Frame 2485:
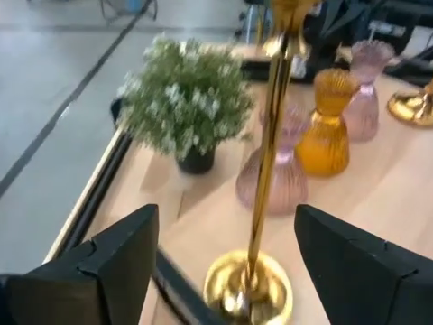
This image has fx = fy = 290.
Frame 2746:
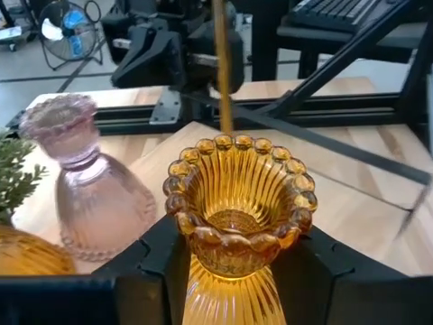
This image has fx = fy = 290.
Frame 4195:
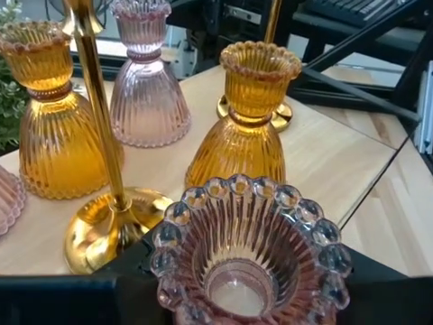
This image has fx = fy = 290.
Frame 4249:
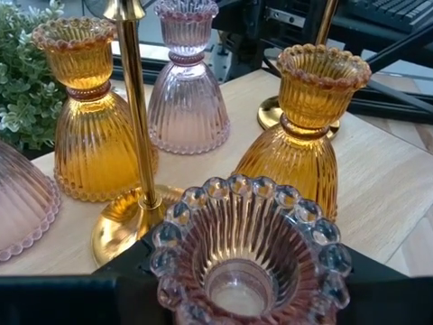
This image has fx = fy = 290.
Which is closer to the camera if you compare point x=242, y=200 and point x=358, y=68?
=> point x=242, y=200
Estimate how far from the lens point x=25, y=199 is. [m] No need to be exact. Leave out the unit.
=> 0.15
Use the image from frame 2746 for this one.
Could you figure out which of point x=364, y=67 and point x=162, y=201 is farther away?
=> point x=364, y=67
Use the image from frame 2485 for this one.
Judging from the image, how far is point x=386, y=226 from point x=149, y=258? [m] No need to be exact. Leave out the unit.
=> 0.24
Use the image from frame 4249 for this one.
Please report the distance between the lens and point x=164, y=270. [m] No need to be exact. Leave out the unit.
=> 0.06
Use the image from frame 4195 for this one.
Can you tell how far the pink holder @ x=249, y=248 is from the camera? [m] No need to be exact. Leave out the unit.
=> 0.09
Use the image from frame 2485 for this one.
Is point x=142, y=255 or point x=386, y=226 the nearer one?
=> point x=142, y=255
